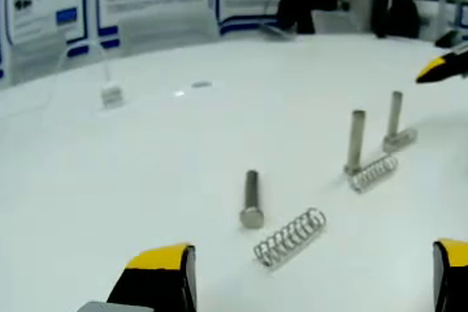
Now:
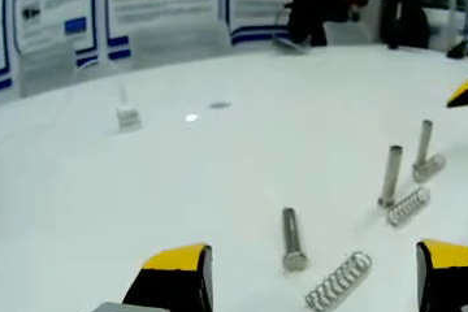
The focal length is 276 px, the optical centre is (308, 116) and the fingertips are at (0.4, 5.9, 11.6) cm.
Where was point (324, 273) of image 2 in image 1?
[277, 228]
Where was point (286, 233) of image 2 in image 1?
[248, 193]
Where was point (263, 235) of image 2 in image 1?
[226, 196]
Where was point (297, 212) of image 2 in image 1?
[261, 174]
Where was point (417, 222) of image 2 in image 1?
[382, 188]
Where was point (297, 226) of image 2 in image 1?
[259, 187]
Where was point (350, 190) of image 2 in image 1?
[318, 158]
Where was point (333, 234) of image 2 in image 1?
[294, 196]
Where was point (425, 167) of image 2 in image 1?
[396, 139]
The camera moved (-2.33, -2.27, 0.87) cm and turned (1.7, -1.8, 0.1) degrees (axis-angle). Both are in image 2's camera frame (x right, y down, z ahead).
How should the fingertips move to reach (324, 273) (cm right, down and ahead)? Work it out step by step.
Match in image 1: (277, 228)
Lens distortion: too large to triangulate
Estimated depth ≈ 16.4 cm
Right of the camera ≈ 1.1 cm
Down from the camera ≈ 10.5 cm
Offset = (right, down, depth) - fingertips = (1.1, 10.5, 16.4) - (0.4, 5.9, 11.6) = (0.7, 4.6, 4.8) cm
Between the fingers? no
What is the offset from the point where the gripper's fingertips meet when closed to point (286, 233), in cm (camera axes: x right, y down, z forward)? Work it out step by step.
Match in image 1: (248, 193)
Lens distortion: too large to triangulate
Estimated depth ≈ 18.5 cm
Right of the camera ≈ -1.6 cm
Down from the camera ≈ 8.3 cm
Offset = (right, down, depth) - fingertips = (-1.6, 8.3, 18.5) - (0.4, 5.9, 11.6) = (-2.0, 2.4, 6.9) cm
Between the fingers? no
